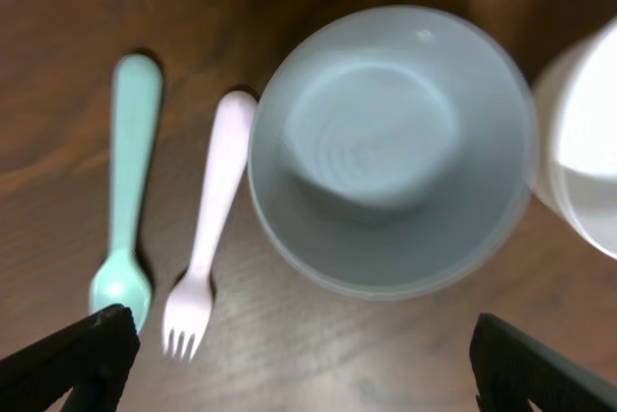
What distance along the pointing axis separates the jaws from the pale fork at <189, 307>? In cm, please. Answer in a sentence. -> The remaining forward travel before the fingers are even with the pale fork at <189, 307> is 9.2 centimeters.
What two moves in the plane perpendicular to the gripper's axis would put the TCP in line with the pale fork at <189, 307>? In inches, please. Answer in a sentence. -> The in-plane displacement from the gripper axis to the pale fork at <189, 307> amounts to 2.4 inches left and 2.6 inches down.
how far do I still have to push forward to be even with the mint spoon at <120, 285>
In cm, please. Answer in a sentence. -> Along where the gripper points, the separation between its tips and the mint spoon at <120, 285> is 9.5 centimeters.
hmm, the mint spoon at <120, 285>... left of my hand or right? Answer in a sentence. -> Relative to my fingers, the mint spoon at <120, 285> is on my left.
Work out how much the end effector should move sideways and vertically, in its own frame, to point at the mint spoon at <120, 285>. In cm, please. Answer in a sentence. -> To line the gripper up with the mint spoon at <120, 285> in its own frame, it should move 9.9 centimeters left and 5.5 centimeters down.
